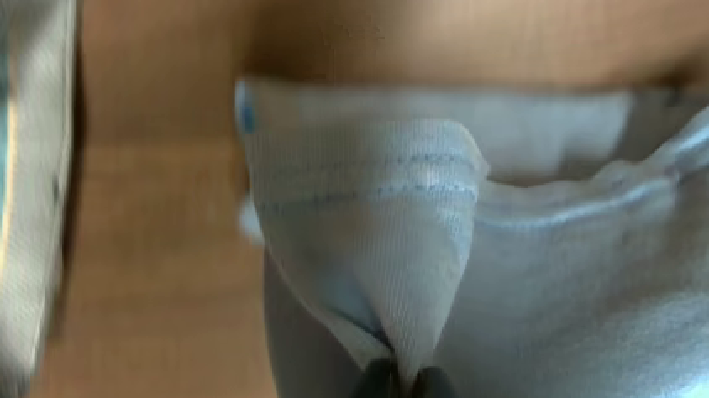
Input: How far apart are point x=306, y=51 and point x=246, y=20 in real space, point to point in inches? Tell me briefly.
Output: The distance from point x=306, y=51 to point x=246, y=20 is 1.0 in.
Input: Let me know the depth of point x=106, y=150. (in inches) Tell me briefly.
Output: The range from the camera to point x=106, y=150 is 9.5 in.
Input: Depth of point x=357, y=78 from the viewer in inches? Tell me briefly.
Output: Along the camera's viewing axis, point x=357, y=78 is 8.7 in out.
